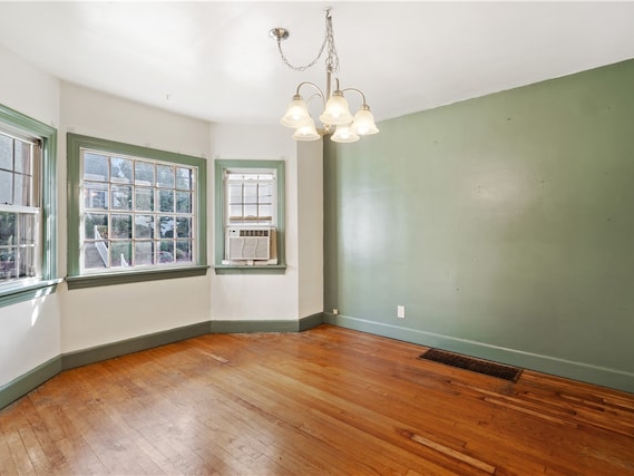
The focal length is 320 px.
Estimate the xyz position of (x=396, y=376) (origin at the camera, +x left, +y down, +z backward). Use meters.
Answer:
(-0.69, 1.21, -2.84)

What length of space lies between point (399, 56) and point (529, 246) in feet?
6.60

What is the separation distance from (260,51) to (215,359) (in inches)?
108

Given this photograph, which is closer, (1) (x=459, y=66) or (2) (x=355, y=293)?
(1) (x=459, y=66)

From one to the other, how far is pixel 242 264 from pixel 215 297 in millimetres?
533

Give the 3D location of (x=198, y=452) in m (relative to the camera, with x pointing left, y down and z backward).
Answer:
(0.68, 1.22, -1.83)

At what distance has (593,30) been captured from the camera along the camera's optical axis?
2.18 m

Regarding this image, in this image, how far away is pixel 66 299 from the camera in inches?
114

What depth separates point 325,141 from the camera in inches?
171

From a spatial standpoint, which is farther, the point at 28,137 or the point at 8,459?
the point at 28,137

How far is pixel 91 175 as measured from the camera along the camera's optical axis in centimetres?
310

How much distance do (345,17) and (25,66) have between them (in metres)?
2.49

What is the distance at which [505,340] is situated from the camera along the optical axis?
3.08 meters

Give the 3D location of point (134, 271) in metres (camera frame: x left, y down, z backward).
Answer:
(1.91, 0.35, -3.33)

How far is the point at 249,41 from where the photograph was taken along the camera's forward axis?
227 cm

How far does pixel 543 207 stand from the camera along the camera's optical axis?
9.47ft

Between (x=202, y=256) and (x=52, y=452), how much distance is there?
7.61ft

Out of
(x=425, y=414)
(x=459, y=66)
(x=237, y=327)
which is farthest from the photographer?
(x=237, y=327)

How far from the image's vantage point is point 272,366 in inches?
118

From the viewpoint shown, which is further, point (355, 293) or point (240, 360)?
point (355, 293)

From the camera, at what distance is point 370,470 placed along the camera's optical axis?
5.57ft

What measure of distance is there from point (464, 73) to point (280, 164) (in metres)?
2.17

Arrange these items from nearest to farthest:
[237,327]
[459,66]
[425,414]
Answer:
[425,414] < [459,66] < [237,327]
